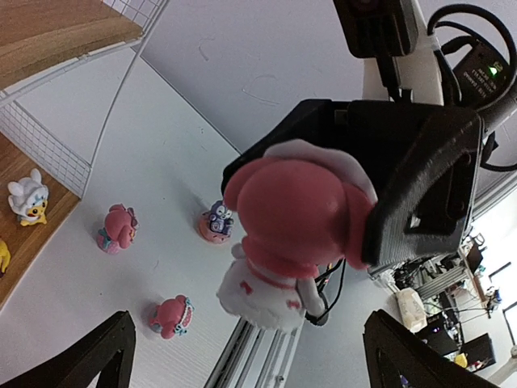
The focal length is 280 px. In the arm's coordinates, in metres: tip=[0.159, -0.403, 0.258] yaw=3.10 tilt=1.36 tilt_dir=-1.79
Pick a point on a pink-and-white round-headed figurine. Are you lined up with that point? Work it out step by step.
Pink-and-white round-headed figurine: pixel (302, 200)
Spot straight below the gripper: (250, 331)
Error right in the picture ≈ -0.020 m (measured in the arm's xy plane; from this camera angle, the point appears right of the landing spot)
Error up in the picture ≈ 0.018 m
Picture right, in the arm's axes = (cos(yaw), sin(yaw)) = (cos(3.10), sin(3.10)) = (-0.999, 0.042)
Picture up, in the arm's axes = (-sin(yaw), cos(yaw)) = (-0.042, -0.999)
Move = error right × picture right + error up × picture up = -0.020 × (-0.999, 0.042) + 0.018 × (-0.042, -0.999) = (0.019, -0.019) m
New position = tip + move = (0.159, -0.403) + (0.019, -0.019) = (0.178, -0.422) m
Length of the move = √(0.019² + (-0.019)²) = 0.027 m
Lined up (within 0.02 m)? 0.027 ≥ 0.02, so no
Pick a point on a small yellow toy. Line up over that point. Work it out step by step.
Small yellow toy: pixel (27, 198)
Spot straight below the gripper: (250, 331)
Error right in the picture ≈ -0.144 m
Error up in the picture ≈ 0.119 m
Picture right, in the arm's axes = (cos(yaw), sin(yaw)) = (cos(3.10), sin(3.10)) = (-0.999, 0.042)
Picture up, in the arm's axes = (-sin(yaw), cos(yaw)) = (-0.042, -0.999)
Move = error right × picture right + error up × picture up = -0.144 × (-0.999, 0.042) + 0.119 × (-0.042, -0.999) = (0.139, -0.125) m
New position = tip + move = (0.159, -0.403) + (0.139, -0.125) = (0.298, -0.528) m
Length of the move = √(0.139² + (-0.125)²) = 0.187 m
Lined up before the move (within 0.02 m)? 0.187 ≥ 0.02, so no
